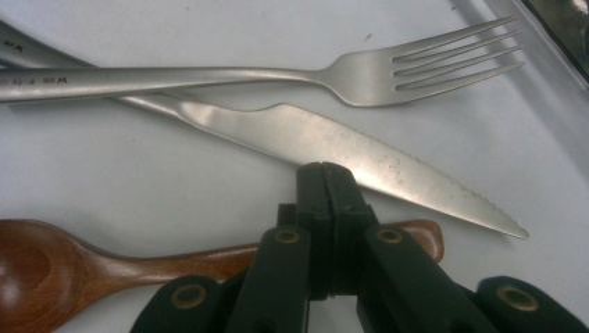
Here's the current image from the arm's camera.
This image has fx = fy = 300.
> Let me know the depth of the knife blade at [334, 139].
Measured from the camera, the knife blade at [334, 139] is 11.2 centimeters away.
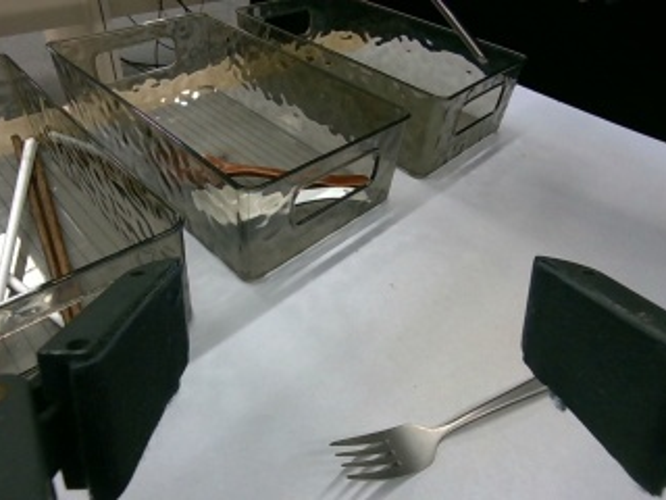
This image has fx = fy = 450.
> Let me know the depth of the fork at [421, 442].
Measured from the camera, the fork at [421, 442] is 23.2 centimeters away.
